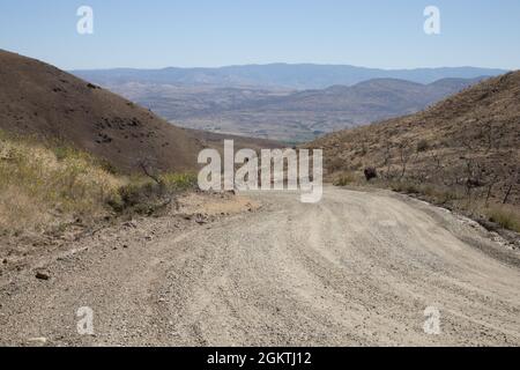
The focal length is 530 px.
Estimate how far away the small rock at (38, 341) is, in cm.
661.7
